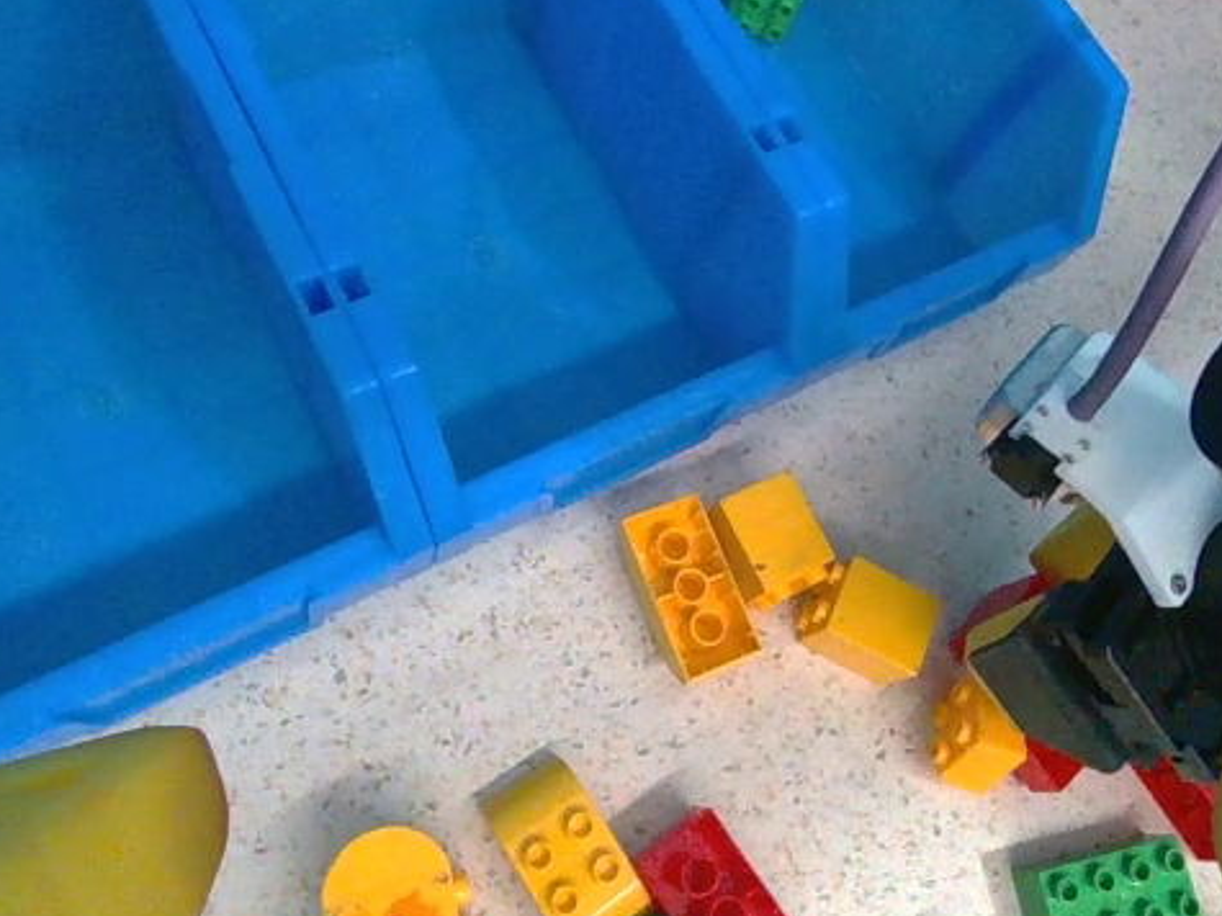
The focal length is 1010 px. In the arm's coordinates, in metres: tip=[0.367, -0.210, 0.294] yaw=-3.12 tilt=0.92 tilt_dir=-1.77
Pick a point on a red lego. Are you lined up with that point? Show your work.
Red lego: at (695, 870)
Going straight down, the gripper lands at: (495, 834)
Gap right in the image ≈ 0.068 m
Gap up in the image ≈ -0.010 m
Image right, in the arm's axes = (cos(yaw), sin(yaw)) = (cos(-3.12), sin(-3.12)) = (-1.000, -0.022)
Image up, in the arm's axes = (-sin(yaw), cos(yaw)) = (0.022, -1.000)
Move = gap right * image right + gap up * image up = 0.068 * (-1.000, -0.022) + (-0.010) * (0.022, -1.000) = (-0.068, 0.009) m
Goal = tip + move = (0.367, -0.210) + (-0.068, 0.009) = (0.299, -0.201) m
Distance to move = sqrt((-0.068)^2 + 0.009^2) = 0.069 m
Lined up (within 0.02 m)? 0.069 >= 0.02, so no
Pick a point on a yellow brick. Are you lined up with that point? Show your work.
Yellow brick: at (868, 618)
Going straight down, the gripper lands at: (495, 834)
Gap right in the image ≈ 0.128 m
Gap up in the image ≈ 0.075 m
Image right, in the arm's axes = (cos(yaw), sin(yaw)) = (cos(-3.12), sin(-3.12)) = (-1.000, -0.022)
Image up, in the arm's axes = (-sin(yaw), cos(yaw)) = (0.022, -1.000)
Move = gap right * image right + gap up * image up = 0.128 * (-1.000, -0.022) + 0.075 * (0.022, -1.000) = (-0.126, -0.078) m
Goal = tip + move = (0.367, -0.210) + (-0.126, -0.078) = (0.241, -0.288) m
Distance to move = sqrt((-0.126)^2 + (-0.078)^2) = 0.148 m
Lined up (within 0.02 m)? 0.148 >= 0.02, so no
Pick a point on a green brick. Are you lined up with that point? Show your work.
Green brick: at (1102, 901)
Going straight down, the gripper lands at: (495, 834)
Gap right in the image ≈ 0.222 m
Gap up in the image ≈ -0.022 m
Image right, in the arm's axes = (cos(yaw), sin(yaw)) = (cos(-3.12), sin(-3.12)) = (-1.000, -0.022)
Image up, in the arm's axes = (-sin(yaw), cos(yaw)) = (0.022, -1.000)
Move = gap right * image right + gap up * image up = 0.222 * (-1.000, -0.022) + (-0.022) * (0.022, -1.000) = (-0.222, 0.017) m
Goal = tip + move = (0.367, -0.210) + (-0.222, 0.017) = (0.145, -0.193) m
Distance to move = sqrt((-0.222)^2 + 0.017^2) = 0.223 m
Lined up (within 0.02 m)? 0.223 >= 0.02, so no
